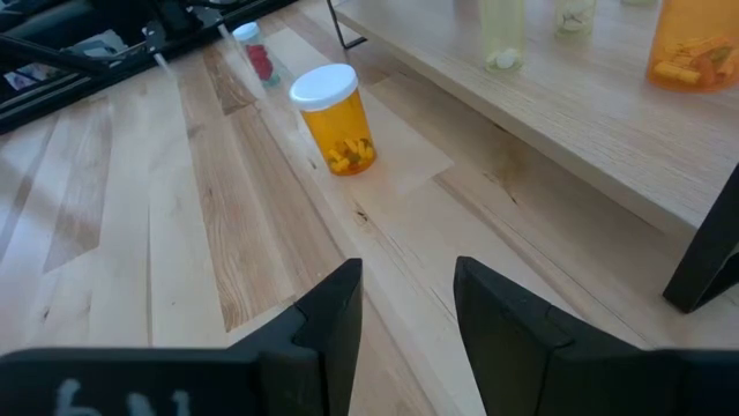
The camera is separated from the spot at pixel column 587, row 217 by 8.1 in.
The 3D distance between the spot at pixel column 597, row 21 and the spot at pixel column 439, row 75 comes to 4.3 in.
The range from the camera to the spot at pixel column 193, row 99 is 18.2 in.
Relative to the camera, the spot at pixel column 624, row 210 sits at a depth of 7.9 in.
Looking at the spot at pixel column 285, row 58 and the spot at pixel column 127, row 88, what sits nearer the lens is the spot at pixel column 285, row 58.
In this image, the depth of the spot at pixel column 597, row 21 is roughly 9.8 in.
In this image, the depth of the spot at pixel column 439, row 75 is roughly 10.3 in.
